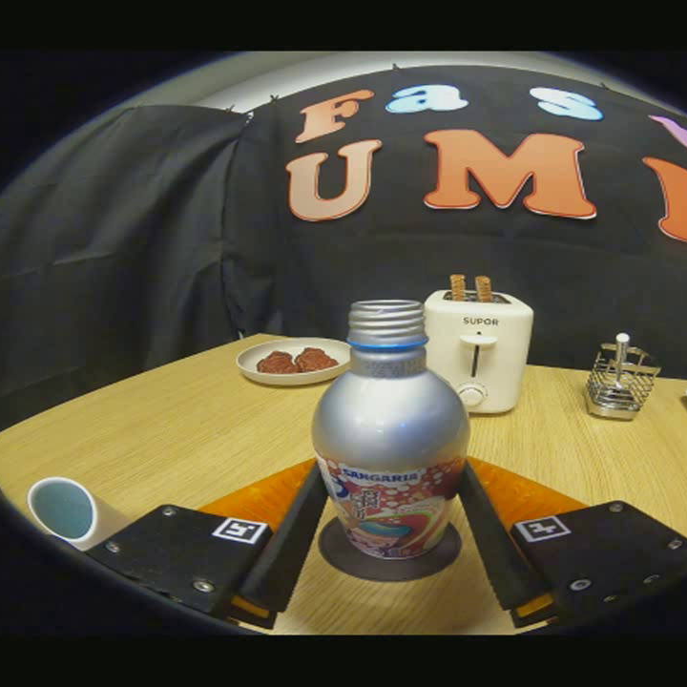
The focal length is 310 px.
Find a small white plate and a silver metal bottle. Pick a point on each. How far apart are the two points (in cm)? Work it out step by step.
Small white plate: pixel (293, 346), depth: about 67.4 cm
Silver metal bottle: pixel (390, 421), depth: about 10.4 cm
Difference in the image plane: about 21.3 cm
Depth difference = 67.4 - 10.4 = 57.0 cm
Total distance = sqrt(difference in the image plane^2 + depth difference^2) = sqrt(21.3^2 + 57.0^2) = 60.8 cm
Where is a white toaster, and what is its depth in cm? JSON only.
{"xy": [479, 332], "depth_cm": 35.2}
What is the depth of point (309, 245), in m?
0.851
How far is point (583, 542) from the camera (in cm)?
6.0
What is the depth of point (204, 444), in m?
0.327
